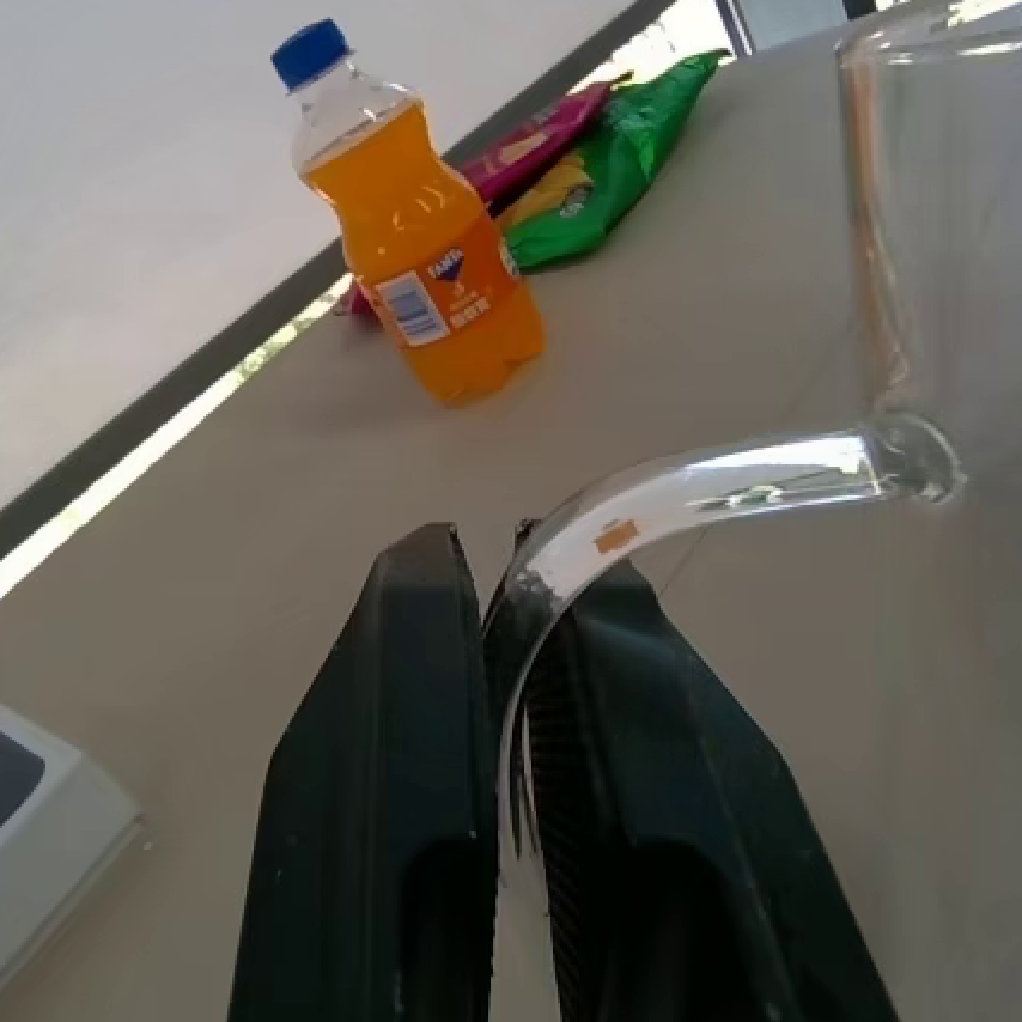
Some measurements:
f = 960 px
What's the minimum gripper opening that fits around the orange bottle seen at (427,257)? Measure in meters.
0.053
